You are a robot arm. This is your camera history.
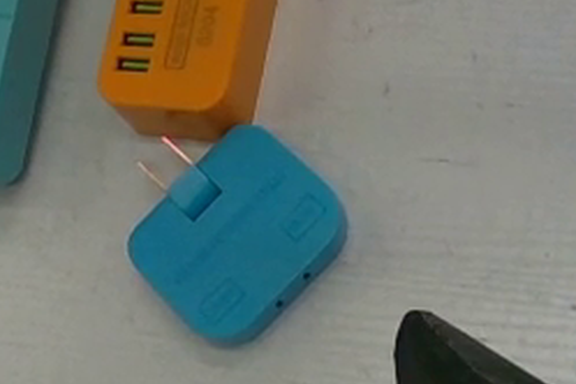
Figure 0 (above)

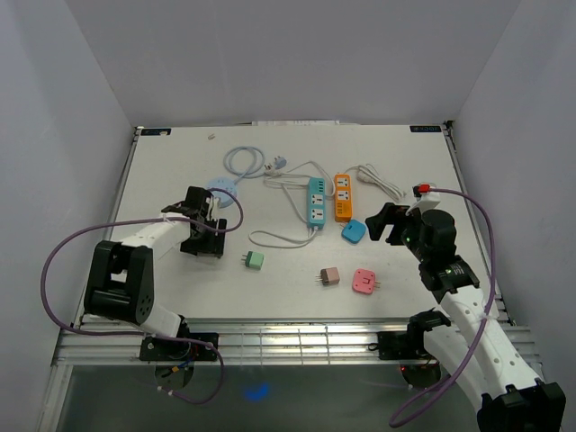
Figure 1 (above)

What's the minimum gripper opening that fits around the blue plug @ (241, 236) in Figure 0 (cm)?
6.4 cm
